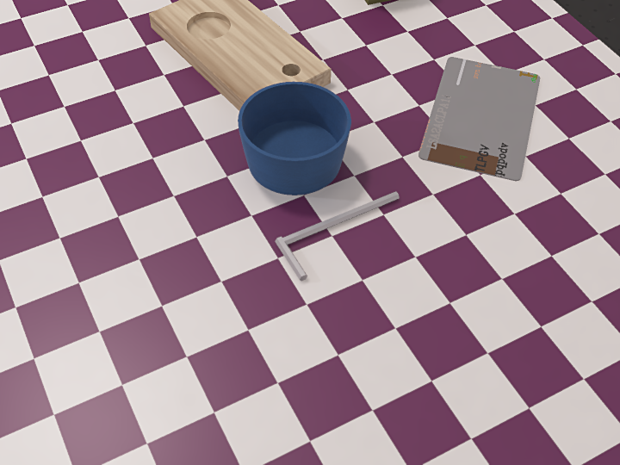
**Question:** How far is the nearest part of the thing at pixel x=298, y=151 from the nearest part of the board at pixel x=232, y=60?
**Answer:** approx. 1 cm

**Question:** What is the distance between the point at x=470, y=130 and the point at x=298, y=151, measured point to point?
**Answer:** approx. 10 cm

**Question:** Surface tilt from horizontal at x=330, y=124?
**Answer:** approx. 82°

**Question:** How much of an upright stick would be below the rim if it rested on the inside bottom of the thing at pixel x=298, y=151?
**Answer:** approx. 2 cm

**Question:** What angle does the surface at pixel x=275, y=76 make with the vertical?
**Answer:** approx. 90°

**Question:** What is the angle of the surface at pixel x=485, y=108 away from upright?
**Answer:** approx. 90°

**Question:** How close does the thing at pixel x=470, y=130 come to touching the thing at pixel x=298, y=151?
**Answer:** approx. 4 cm

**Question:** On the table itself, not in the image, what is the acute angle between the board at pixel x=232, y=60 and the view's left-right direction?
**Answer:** approx. 51°

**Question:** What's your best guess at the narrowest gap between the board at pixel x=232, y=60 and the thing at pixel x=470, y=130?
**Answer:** approx. 6 cm

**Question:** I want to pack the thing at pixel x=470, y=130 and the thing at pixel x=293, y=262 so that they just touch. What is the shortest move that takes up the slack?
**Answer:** approx. 3 cm

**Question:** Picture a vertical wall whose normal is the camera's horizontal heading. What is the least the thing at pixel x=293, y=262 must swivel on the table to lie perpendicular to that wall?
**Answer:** approx. 60°

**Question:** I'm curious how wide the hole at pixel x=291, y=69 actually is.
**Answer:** approx. 1 cm

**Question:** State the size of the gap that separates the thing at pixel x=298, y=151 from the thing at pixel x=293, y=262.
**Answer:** approx. 2 cm

